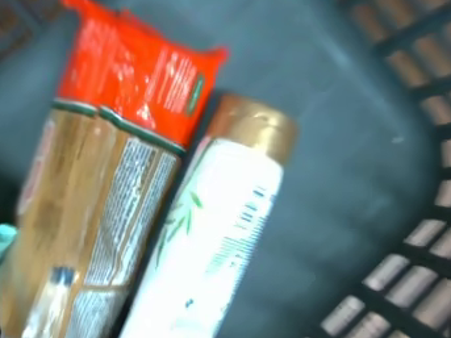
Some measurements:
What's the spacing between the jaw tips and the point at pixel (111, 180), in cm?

13 cm

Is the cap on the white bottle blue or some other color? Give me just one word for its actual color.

Gold

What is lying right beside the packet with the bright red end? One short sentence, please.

A white bottle is lying next to the packet.

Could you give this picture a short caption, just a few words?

Two products in a dark basket

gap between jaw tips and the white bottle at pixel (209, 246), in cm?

12 cm

